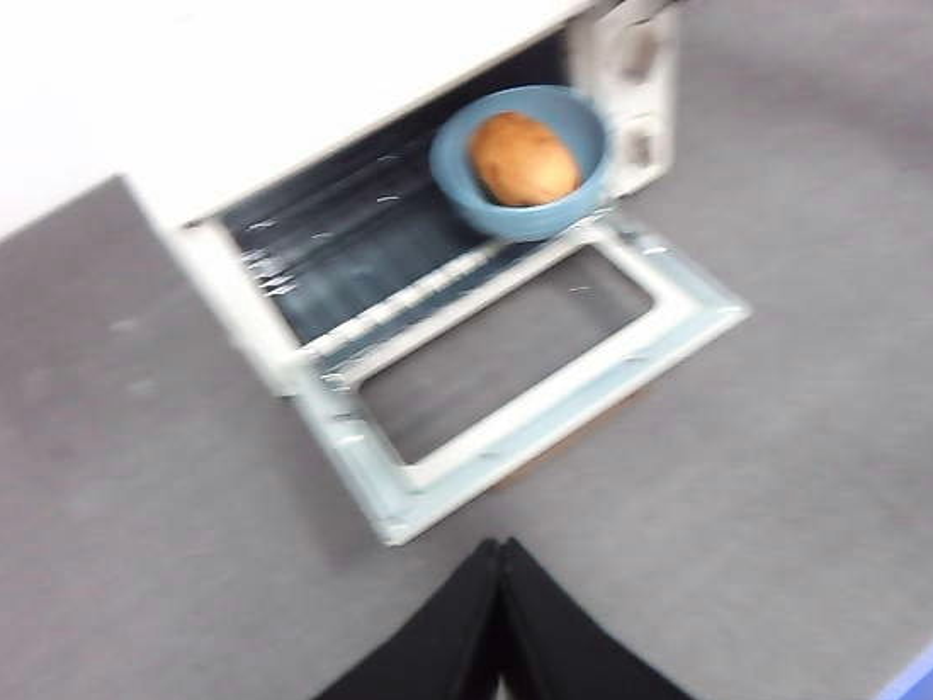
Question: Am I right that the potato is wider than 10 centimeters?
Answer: No

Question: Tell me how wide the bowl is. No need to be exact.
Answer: ~12 centimeters

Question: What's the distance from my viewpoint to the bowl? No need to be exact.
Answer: ~54 centimeters

